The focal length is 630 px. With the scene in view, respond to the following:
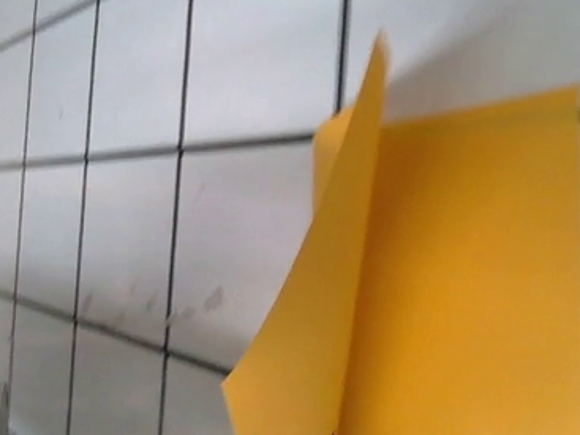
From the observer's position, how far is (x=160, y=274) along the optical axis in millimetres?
312

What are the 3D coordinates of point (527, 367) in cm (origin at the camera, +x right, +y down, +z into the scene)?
(6.6, 4.2, 18.2)

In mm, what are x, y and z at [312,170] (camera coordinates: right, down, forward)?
(8, -18, 245)

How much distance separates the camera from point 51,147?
0.416 metres

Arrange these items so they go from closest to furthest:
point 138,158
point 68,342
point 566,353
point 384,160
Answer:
point 566,353, point 384,160, point 138,158, point 68,342

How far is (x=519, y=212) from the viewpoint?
18.7 centimetres

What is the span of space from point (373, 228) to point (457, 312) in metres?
0.042

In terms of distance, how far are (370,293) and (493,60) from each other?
3.30 inches

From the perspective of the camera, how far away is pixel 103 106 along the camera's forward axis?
366 millimetres

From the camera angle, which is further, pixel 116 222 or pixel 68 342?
pixel 68 342

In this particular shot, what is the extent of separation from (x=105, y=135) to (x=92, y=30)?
7.2cm

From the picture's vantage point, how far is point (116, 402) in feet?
1.096

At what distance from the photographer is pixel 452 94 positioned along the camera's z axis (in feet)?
0.673

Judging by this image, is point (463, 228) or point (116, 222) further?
point (116, 222)

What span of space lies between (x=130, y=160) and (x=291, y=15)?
0.131 m

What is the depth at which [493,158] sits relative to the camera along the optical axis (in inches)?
7.64

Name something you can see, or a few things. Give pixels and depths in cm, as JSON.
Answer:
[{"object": "paper", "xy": [470, 282], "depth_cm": 19.6}]

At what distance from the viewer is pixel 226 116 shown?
11.19 inches
